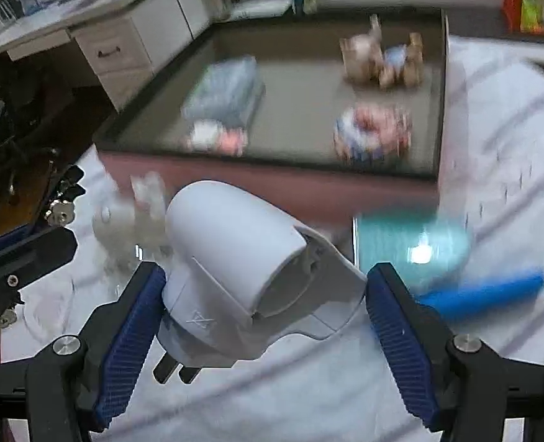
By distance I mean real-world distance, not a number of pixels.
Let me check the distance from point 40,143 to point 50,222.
223.6 centimetres

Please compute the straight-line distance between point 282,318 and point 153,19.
125.6 centimetres

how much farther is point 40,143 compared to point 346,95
161.1 centimetres

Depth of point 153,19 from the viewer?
108.7 centimetres

